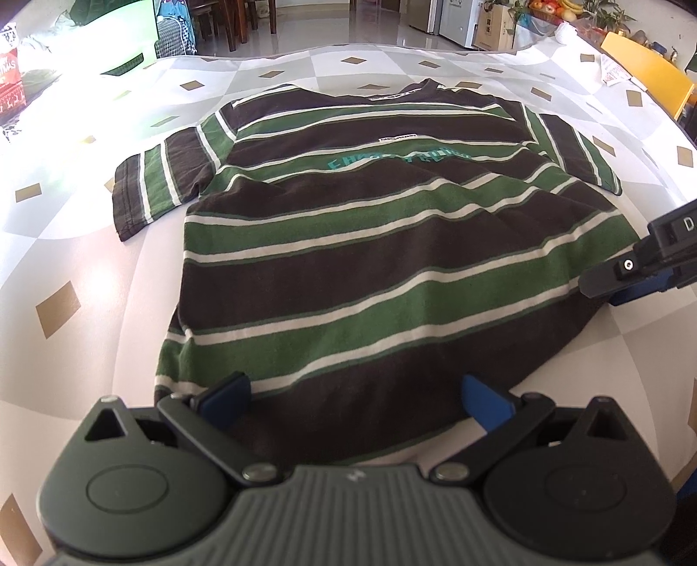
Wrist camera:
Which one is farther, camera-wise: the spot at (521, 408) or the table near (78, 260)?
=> table near (78, 260)
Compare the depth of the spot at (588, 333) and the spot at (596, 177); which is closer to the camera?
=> spot at (588, 333)
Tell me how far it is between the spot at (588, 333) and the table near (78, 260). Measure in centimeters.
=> 41.3
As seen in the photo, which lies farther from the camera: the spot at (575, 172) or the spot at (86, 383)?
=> spot at (575, 172)
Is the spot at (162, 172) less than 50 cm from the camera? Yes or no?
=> yes
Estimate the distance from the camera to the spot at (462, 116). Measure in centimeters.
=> 31.2
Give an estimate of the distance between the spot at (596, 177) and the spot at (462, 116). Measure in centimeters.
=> 17.0
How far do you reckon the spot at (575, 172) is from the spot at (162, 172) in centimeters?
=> 43.4
